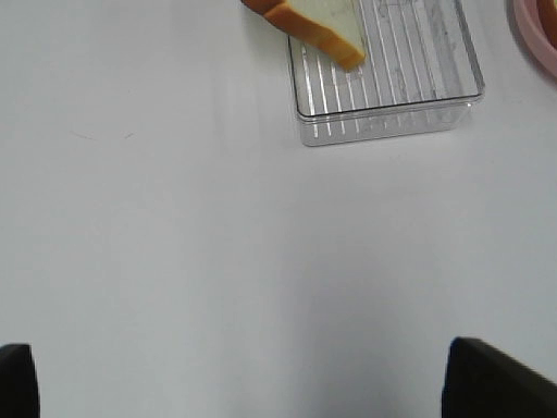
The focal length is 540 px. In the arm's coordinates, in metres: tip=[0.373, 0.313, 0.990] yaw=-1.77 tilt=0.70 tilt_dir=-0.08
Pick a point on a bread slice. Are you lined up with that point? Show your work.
Bread slice: pixel (326, 24)
Going straight down, the gripper lands at: (266, 406)
Error right in the picture ≈ 0.046 m
Error up in the picture ≈ 0.272 m
Picture right, in the arm's axes = (cos(yaw), sin(yaw)) = (cos(-1.77), sin(-1.77)) = (-0.198, -0.980)
Picture up, in the arm's axes = (-sin(yaw), cos(yaw)) = (0.980, -0.198)
Move = error right * picture right + error up * picture up = 0.046 * (-0.198, -0.980) + 0.272 * (0.980, -0.198) = (0.257, -0.099) m
Goal = tip + move = (0.373, 0.313) + (0.257, -0.099) = (0.630, 0.214) m
Distance to move = sqrt(0.257^2 + (-0.099)^2) = 0.275 m
Lined up (within 0.02 m)? 0.275 >= 0.02, so no
